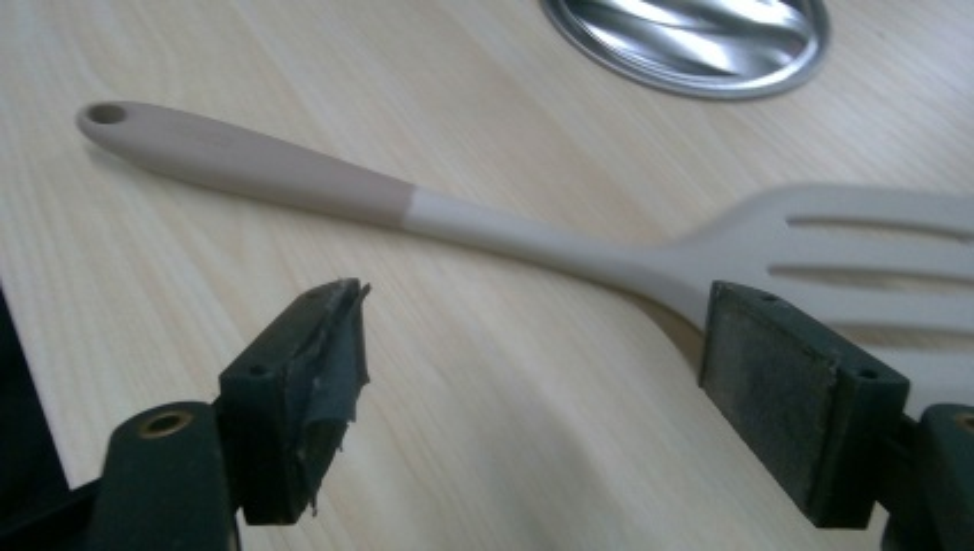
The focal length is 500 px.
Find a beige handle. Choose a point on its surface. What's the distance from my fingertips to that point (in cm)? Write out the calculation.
Where the fingertips would meet: pixel (525, 304), depth ≈ 11.2 cm
Beige handle: pixel (180, 143), depth ≈ 16.6 cm
Ahead = object depth − fingertip depth = 16.6 − 11.2 = 5.4 cm
Right of the fingertips ≈ -11.1 cm
Down from the fingertips ≈ -5.1 cm
Total distance = √(ahead² + right² + down²) = √(5.4² + (-11.1)² + (-5.1)²) = 13.4 cm
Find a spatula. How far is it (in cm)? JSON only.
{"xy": [761, 246], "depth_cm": 17.3}
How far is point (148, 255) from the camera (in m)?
0.162
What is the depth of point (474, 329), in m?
0.160
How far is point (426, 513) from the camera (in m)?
0.135
